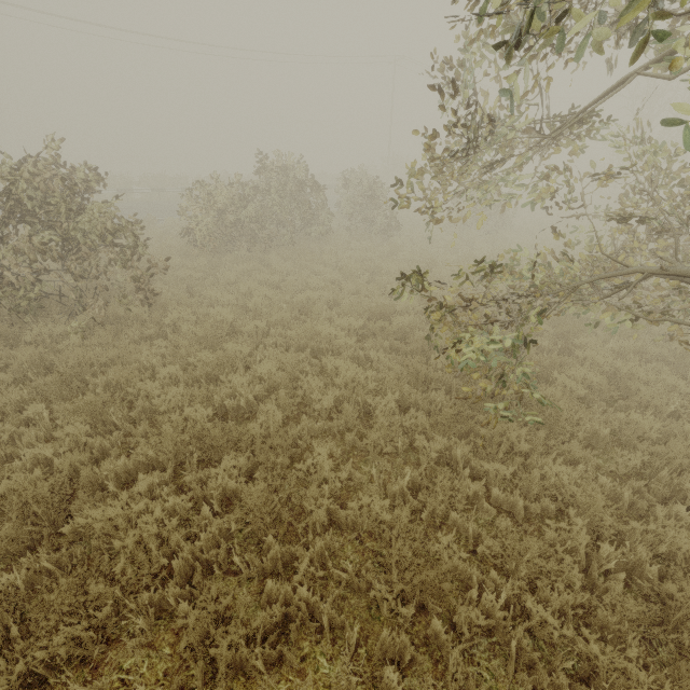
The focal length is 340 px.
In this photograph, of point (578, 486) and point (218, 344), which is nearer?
point (578, 486)

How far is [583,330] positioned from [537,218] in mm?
17114

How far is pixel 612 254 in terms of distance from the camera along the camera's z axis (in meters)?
6.44

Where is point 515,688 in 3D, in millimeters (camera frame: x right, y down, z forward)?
(1432, 2877, 2891)

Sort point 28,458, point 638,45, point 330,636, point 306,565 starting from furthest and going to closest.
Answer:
point 28,458
point 306,565
point 330,636
point 638,45

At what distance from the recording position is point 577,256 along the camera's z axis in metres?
13.4

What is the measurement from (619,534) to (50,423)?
7.71 meters

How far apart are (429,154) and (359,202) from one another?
11173 mm

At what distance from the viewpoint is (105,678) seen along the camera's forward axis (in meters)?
2.86

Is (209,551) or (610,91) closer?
(209,551)

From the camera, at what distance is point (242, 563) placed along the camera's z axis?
3691 millimetres

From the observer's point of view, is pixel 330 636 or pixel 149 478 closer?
pixel 330 636

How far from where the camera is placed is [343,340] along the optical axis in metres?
7.14

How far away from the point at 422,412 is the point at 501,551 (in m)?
2.14

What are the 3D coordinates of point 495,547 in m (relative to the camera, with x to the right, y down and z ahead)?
(1.55, 2.08, 3.55)

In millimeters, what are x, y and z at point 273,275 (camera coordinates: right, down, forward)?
(-2216, -2149, 10664)

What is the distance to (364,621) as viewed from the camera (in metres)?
3.27

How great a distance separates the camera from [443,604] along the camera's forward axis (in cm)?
312

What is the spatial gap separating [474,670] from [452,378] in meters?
4.47

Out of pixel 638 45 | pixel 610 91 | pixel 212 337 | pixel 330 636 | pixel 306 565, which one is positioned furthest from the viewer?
pixel 212 337

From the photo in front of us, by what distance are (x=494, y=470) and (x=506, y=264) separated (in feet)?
9.72

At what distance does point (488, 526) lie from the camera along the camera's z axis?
414cm
